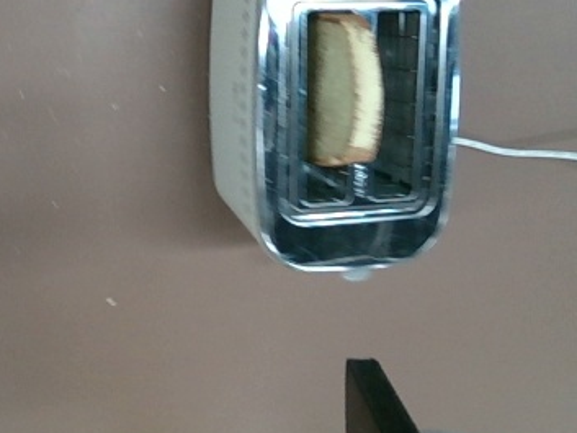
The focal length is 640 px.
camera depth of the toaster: 0.484m
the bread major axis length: 0.103m
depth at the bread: 0.421m
